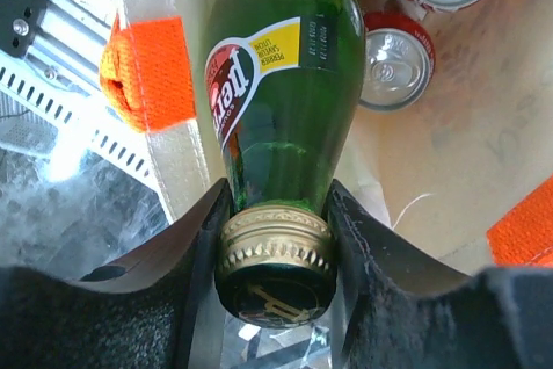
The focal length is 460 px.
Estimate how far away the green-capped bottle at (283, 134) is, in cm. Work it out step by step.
Real size ≈ 3.8 cm
Endpoints: (217, 134), (346, 134)
Size in pixels = 346 − 217 = 129 px
Distance from the camera = focal length × real size ÷ size in pixels = 460 × 3.8 ÷ 129 = 13.6 cm
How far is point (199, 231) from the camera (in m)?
0.093
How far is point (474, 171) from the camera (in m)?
0.225
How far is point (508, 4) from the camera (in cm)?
26.4
